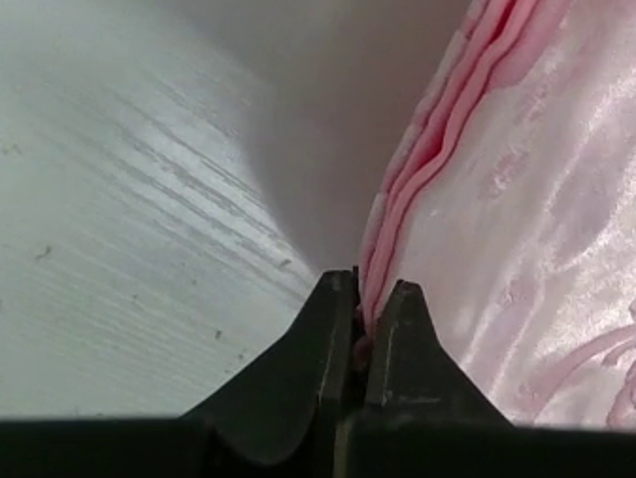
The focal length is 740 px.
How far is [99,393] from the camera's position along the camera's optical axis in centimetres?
20.8

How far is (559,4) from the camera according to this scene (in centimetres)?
16.2

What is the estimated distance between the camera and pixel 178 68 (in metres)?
0.15

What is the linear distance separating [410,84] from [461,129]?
0.66 inches

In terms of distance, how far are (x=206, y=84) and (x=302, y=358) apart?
0.07 m

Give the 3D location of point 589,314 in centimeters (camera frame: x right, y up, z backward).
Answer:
(9.0, -2.5, -23.9)

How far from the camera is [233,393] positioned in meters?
0.09

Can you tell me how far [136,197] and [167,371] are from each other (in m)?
0.06

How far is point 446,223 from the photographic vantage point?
192 mm

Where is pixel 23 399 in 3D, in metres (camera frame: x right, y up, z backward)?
(-0.076, -0.041, -0.202)

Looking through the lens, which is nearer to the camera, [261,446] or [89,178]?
[261,446]

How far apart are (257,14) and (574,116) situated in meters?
0.09

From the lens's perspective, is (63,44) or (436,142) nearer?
(63,44)

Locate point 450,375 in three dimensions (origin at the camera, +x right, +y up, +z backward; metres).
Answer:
(0.017, -0.017, -0.094)

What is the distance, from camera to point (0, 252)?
17.1 centimetres

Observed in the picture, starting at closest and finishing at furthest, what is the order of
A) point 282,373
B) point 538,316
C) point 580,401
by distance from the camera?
point 282,373
point 538,316
point 580,401

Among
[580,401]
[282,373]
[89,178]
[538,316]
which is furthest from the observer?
[580,401]

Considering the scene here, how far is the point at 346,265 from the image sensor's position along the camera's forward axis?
0.20m

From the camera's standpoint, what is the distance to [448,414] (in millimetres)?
81

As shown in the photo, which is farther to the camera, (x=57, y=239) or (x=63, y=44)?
(x=57, y=239)

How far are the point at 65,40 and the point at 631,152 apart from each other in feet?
0.47

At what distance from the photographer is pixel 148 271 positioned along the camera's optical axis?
0.604 feet

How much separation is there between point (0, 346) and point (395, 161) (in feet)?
0.34
